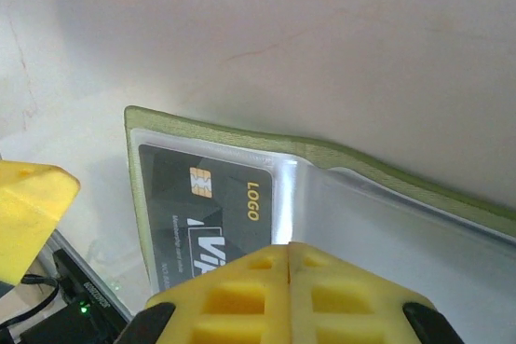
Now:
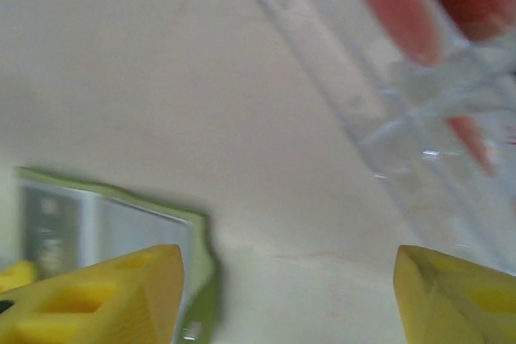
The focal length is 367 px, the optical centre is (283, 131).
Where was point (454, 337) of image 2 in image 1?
on the gripper
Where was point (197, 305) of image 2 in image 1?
out of view
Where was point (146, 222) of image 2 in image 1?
[411, 238]
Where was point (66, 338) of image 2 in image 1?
on the gripper
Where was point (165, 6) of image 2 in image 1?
out of view
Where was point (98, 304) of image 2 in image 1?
on the gripper
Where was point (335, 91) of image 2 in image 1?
out of view
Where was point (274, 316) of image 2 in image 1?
out of view
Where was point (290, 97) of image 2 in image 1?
out of view
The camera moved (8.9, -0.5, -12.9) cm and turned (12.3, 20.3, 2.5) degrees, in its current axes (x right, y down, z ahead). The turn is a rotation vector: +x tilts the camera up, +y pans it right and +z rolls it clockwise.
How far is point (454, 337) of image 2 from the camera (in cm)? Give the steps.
In image 1: it moves with the camera, so can't triangulate
Depth by eye: about 6.3 cm
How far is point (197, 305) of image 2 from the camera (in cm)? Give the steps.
In image 1: out of view, so can't triangulate
Depth by eye: about 22.0 cm
